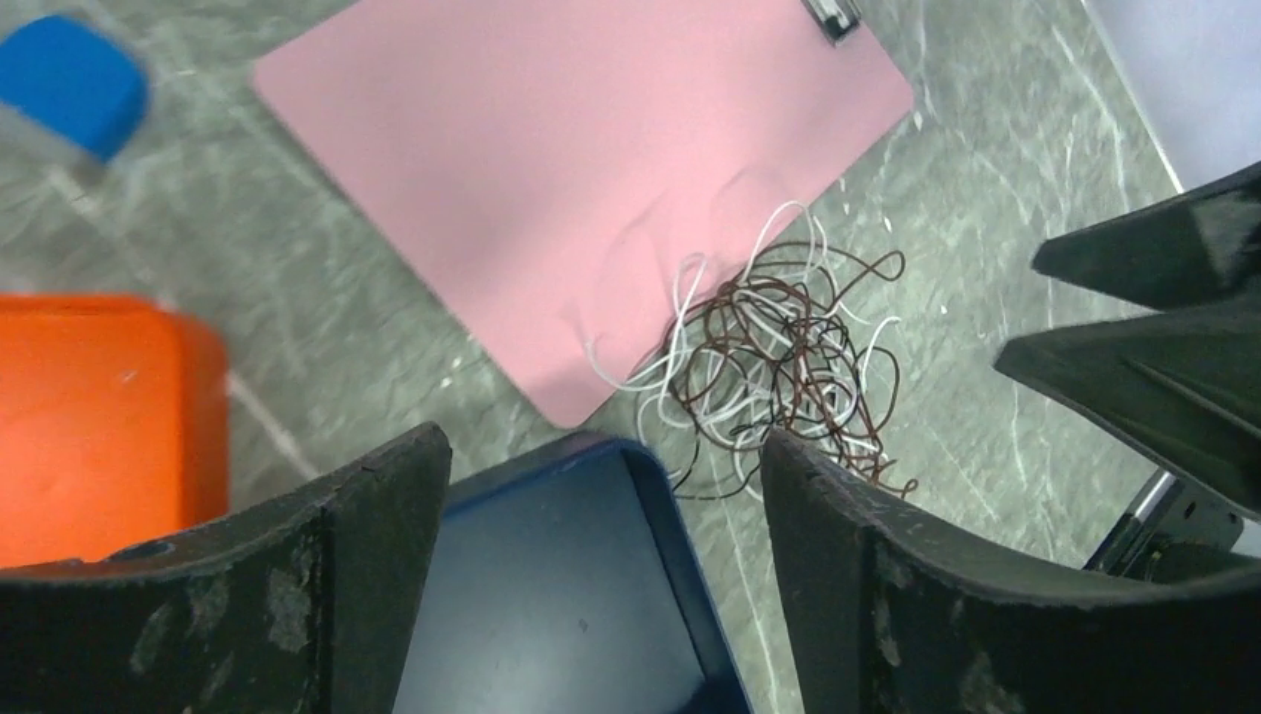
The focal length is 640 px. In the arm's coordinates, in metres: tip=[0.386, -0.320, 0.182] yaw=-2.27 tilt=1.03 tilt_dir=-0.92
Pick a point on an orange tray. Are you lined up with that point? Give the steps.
Orange tray: at (112, 363)
Where the gripper would land if lowered straight down: (495, 429)
Gap right in the picture ~ -0.154 m
Gap up in the picture ~ 0.025 m
Picture right, in the arm's axes = (cos(yaw), sin(yaw)) = (cos(-2.27), sin(-2.27)) = (-0.644, -0.765)
Picture up, in the arm's axes = (-sin(yaw), cos(yaw)) = (0.765, -0.644)
Move = gap right * picture right + gap up * picture up = -0.154 * (-0.644, -0.765) + 0.025 * (0.765, -0.644) = (0.118, 0.102) m
Target = tip + move = (0.386, -0.320) + (0.118, 0.102) = (0.504, -0.218) m
Length of the move = sqrt(0.118**2 + 0.102**2) = 0.156 m
Lined up (within 0.02 m)? 0.156 >= 0.02, so no
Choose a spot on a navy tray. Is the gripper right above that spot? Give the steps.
Navy tray: at (567, 624)
Where the gripper would land if lowered straight down: (495, 429)
Gap right in the picture ~ 0.039 m
Gap up in the picture ~ -0.094 m
Picture right, in the arm's axes = (cos(yaw), sin(yaw)) = (cos(-2.27), sin(-2.27)) = (-0.644, -0.765)
Picture up, in the arm's axes = (-sin(yaw), cos(yaw)) = (0.765, -0.644)
Move = gap right * picture right + gap up * picture up = 0.039 * (-0.644, -0.765) + (-0.094) * (0.765, -0.644) = (-0.097, 0.031) m
Target = tip + move = (0.386, -0.320) + (-0.097, 0.031) = (0.289, -0.289) m
Length of the move = sqrt((-0.097)**2 + 0.031**2) = 0.102 m
Lined up (within 0.02 m)? 0.102 >= 0.02, so no
